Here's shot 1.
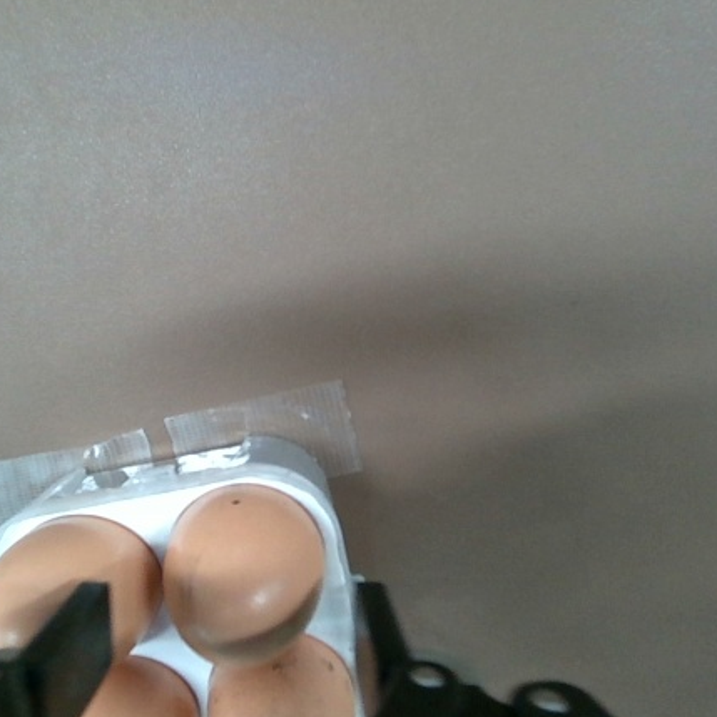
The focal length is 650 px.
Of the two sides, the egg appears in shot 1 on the left.
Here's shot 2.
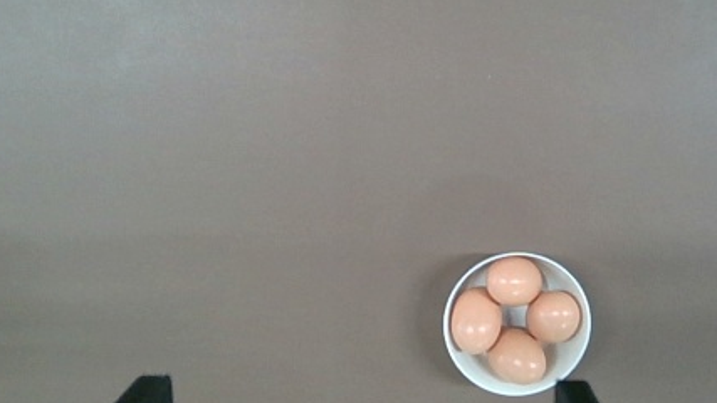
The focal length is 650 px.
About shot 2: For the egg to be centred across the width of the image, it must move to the left.
